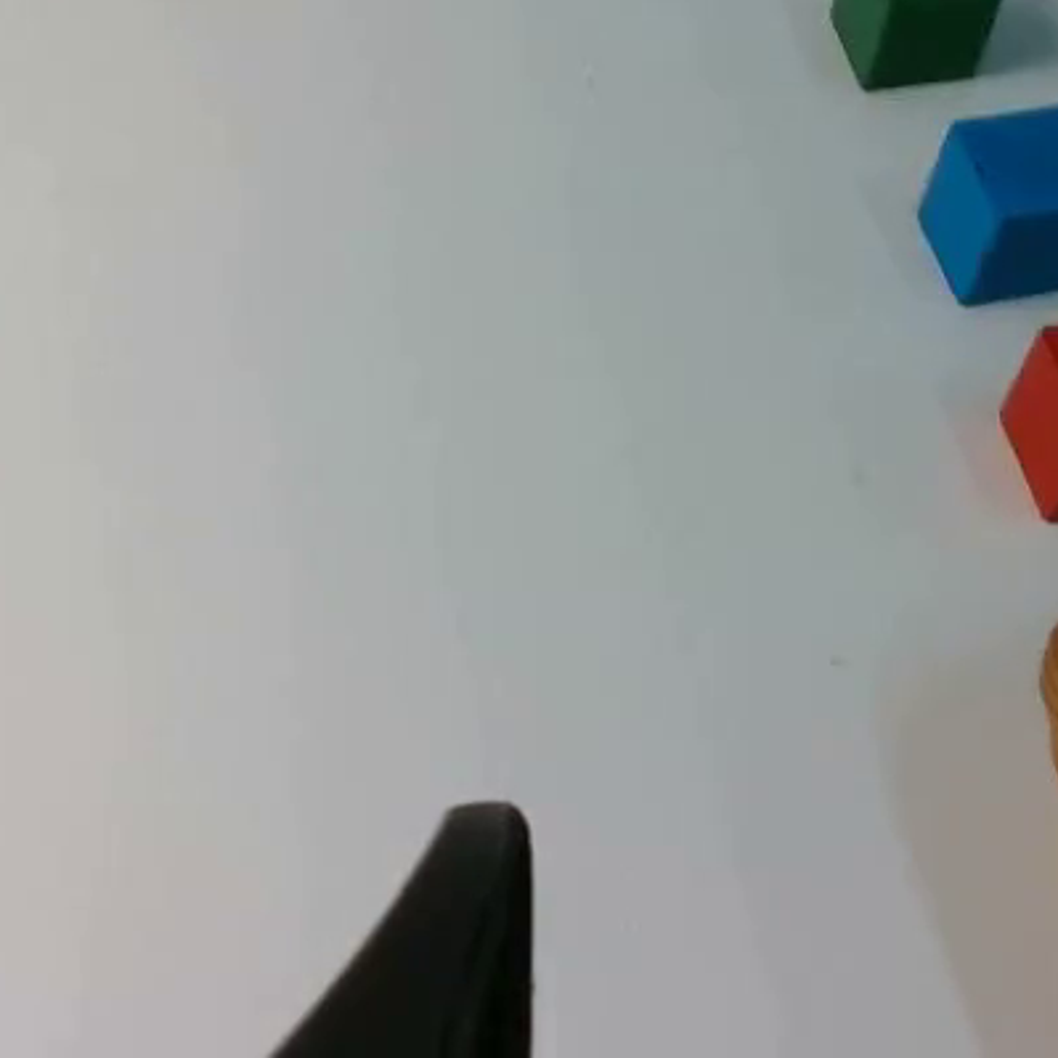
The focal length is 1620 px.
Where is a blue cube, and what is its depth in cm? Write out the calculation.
Pixel: (1019, 208)
Edge pixels: (1006, 115), (1037, 293)
Span in the image = sqrt((1037 - 1006)**2 + (293 - 115)**2) = 181 px
Actual span ~ 6.7 cm
Distance from the camera = focal length * actual span / span in the image = 1620 * 6.7 / 181 = 60.0 cm
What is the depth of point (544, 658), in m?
0.518
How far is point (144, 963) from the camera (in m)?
0.455
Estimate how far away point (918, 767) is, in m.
0.504
